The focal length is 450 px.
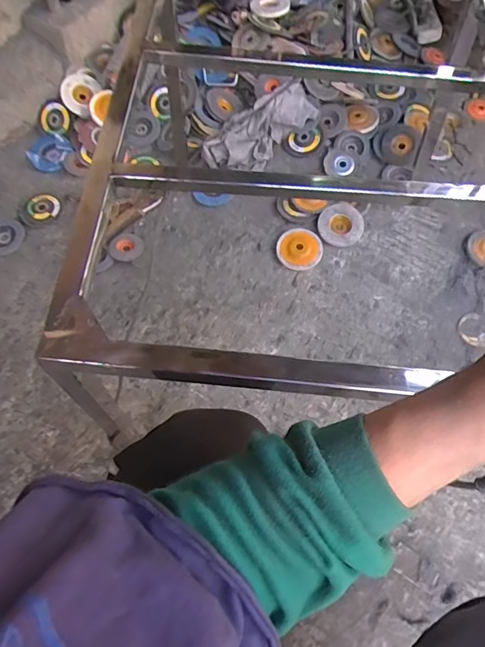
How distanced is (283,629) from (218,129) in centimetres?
104.8

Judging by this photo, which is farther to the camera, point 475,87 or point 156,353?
point 475,87

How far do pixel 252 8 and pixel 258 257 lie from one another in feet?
2.118

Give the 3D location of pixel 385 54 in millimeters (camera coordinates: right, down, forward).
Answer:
(378, -709, 1198)

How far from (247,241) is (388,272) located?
0.306 m

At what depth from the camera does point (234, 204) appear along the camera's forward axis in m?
1.033

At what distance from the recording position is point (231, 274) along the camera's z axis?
96.5 centimetres

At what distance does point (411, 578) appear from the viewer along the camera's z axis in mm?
721

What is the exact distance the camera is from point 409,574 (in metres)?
0.724

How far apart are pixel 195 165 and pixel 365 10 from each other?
631mm

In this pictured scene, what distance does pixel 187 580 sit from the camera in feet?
0.779

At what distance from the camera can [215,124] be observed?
1.101 m

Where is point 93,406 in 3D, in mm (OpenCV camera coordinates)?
(-159, 89, 483)

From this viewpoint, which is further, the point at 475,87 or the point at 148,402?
the point at 148,402

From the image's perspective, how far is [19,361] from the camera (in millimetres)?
887

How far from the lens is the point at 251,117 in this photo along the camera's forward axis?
1.044 m

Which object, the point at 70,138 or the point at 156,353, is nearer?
the point at 156,353

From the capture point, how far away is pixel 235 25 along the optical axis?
1115mm

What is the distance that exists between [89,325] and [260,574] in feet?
0.838

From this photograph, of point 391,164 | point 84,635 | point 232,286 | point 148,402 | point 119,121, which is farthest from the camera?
point 391,164

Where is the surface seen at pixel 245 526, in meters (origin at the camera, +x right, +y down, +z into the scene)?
(0.002, 0.111, 0.249)

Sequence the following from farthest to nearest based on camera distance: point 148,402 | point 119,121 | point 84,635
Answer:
point 148,402 → point 119,121 → point 84,635

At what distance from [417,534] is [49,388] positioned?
0.699 metres
